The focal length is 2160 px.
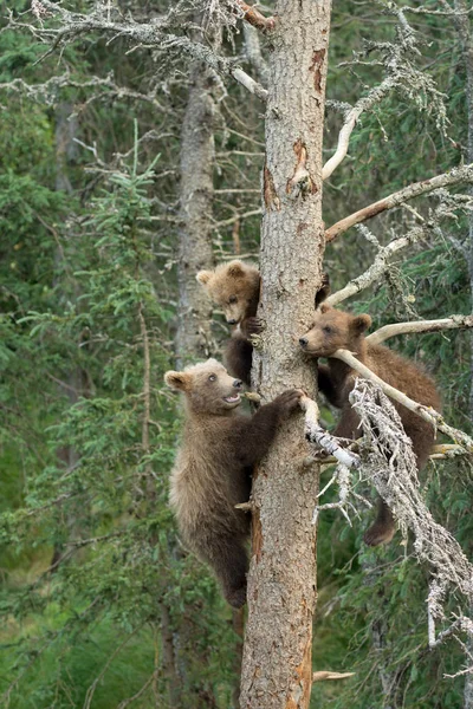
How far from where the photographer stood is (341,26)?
25.4 metres

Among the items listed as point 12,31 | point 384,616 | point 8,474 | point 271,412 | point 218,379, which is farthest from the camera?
point 8,474

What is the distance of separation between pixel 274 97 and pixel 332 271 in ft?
38.3

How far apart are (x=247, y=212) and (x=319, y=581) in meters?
5.43

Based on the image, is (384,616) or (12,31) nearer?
(384,616)

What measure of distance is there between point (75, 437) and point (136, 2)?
19.6ft

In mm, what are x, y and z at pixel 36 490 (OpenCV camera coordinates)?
(-1956, 1333, 21062)

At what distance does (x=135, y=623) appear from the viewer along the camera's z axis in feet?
73.8

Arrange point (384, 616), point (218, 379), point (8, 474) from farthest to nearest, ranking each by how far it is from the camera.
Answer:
point (8, 474)
point (384, 616)
point (218, 379)

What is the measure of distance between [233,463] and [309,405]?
5.68 feet

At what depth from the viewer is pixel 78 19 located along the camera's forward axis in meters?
14.5

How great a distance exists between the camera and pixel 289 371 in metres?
12.6

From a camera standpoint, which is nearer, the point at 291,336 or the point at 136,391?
the point at 291,336

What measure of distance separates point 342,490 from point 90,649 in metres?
15.9

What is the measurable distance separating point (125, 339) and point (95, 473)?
10.3ft

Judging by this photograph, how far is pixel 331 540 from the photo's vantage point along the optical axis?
23.3 metres

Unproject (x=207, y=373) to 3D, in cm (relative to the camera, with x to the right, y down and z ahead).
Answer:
(-21, 14, 1547)

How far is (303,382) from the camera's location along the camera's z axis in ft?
41.4

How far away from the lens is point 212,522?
1434 centimetres

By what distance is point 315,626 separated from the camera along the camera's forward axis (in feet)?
89.2

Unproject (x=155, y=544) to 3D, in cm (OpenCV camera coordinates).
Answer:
(-80, 187, 2125)

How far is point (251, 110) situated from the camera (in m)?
26.0

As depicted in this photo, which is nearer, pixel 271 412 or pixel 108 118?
pixel 271 412
